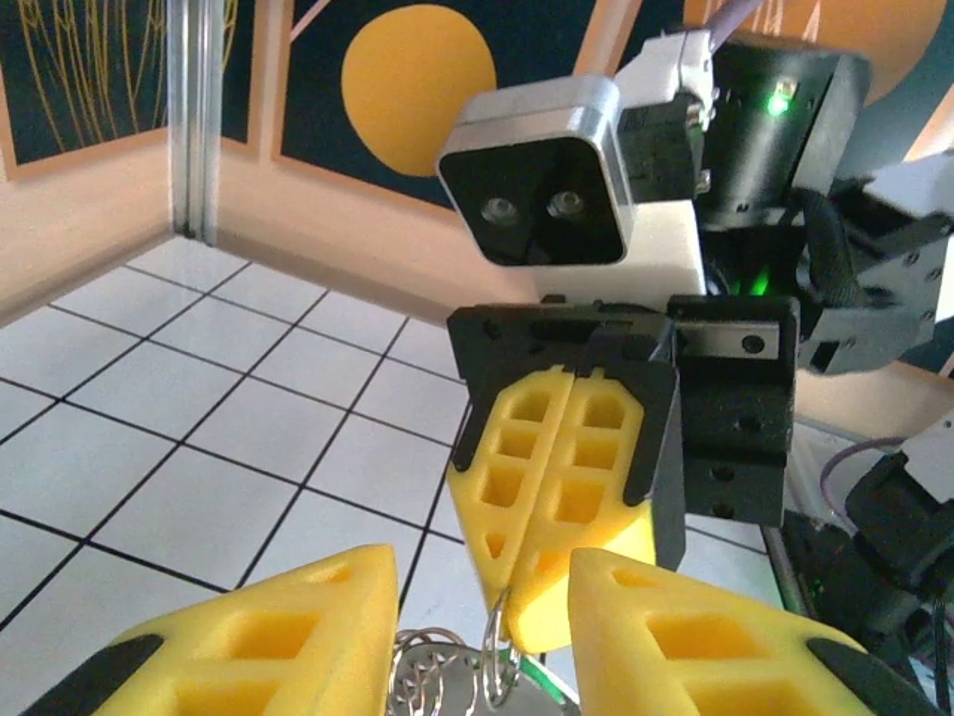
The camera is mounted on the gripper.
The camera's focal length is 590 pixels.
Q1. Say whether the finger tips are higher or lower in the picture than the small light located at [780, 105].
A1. The finger tips are lower in the picture.

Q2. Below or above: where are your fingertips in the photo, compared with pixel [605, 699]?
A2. The fingertips appear above pixel [605, 699] in the photo.

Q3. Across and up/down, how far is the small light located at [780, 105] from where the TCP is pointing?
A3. Needs 96 millimetres to the right and 63 millimetres up to point at the small light located at [780, 105].

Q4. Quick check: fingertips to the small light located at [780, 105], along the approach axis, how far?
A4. I'd say 137 millimetres.

